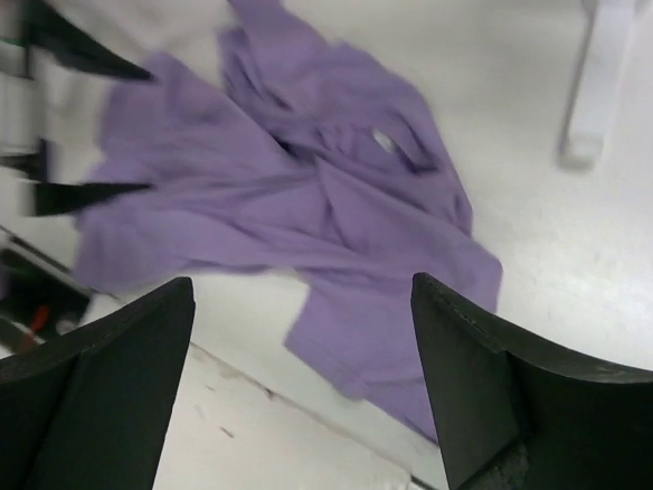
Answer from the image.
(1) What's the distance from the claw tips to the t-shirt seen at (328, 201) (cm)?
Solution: 30.3
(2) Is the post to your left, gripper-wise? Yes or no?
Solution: No
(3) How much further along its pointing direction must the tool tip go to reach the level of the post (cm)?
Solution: 29.2
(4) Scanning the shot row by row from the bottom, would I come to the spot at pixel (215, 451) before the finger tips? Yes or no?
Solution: Yes
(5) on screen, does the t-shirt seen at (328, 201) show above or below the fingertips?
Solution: Above
